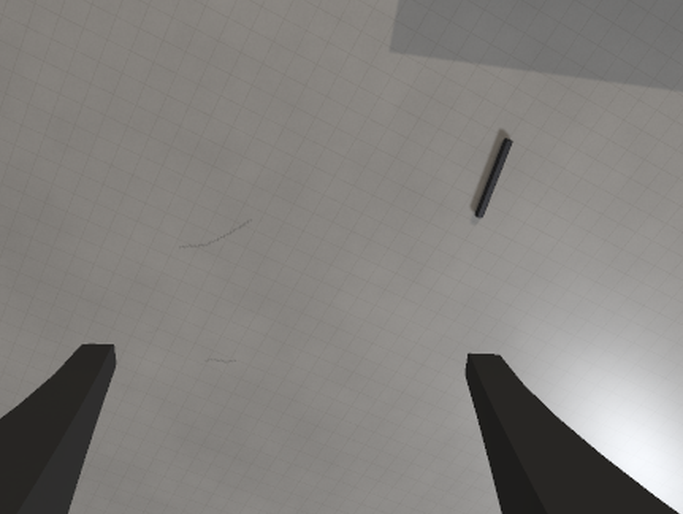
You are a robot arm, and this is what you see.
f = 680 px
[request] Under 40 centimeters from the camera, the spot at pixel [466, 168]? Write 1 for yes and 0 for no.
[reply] 1
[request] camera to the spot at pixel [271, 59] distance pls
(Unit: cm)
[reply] 22.5 centimeters
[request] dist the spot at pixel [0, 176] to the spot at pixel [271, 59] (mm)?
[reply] 106 millimeters
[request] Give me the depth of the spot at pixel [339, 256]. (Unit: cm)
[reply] 26.1 centimeters
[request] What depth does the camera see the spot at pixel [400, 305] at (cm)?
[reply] 27.3 centimeters
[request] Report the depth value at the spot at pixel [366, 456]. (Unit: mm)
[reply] 308 millimeters
